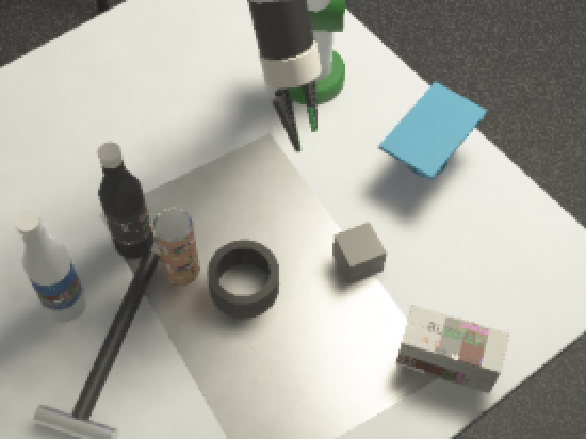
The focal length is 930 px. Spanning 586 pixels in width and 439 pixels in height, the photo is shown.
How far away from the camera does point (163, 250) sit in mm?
1257

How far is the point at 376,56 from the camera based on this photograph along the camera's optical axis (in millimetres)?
1566

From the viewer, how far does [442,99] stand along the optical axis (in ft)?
4.633

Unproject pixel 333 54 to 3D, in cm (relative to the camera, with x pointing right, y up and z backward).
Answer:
(6.7, 27.1, -152.3)

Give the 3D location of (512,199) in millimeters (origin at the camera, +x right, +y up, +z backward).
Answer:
(334, 31, -1421)

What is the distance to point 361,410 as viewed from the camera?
1245 millimetres

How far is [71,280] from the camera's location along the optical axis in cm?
123.8

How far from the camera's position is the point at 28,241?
114.3 centimetres

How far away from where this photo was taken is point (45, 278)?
3.915 feet

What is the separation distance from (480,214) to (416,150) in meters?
0.145

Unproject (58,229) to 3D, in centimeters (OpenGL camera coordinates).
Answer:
(-35.3, -1.4, -138.8)

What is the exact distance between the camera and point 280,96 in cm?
108.4

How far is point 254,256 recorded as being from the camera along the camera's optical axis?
1.334 meters
